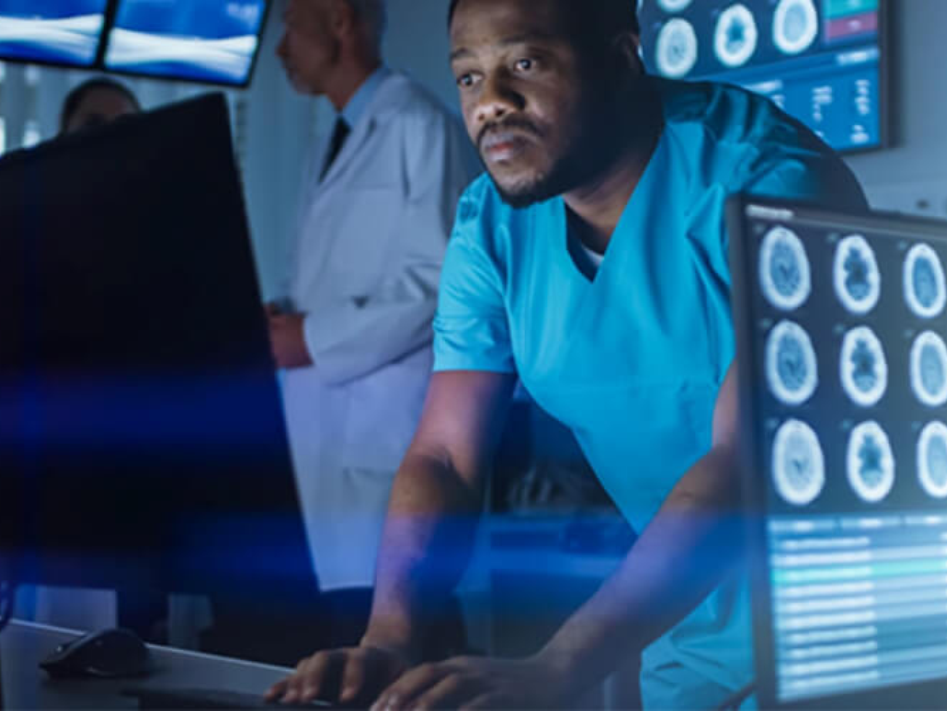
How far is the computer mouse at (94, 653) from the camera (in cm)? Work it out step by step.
Opposite edges: (39, 664), (150, 662)
True size ≈ 9.4 cm
Size in pixels = √((150 - 39)² + (664 - 662)²) = 111 px
Focal length ≈ 1210 px
Depth = focal length × true size / size in pixels = 1210 × 9.4 / 111 = 102.5 cm
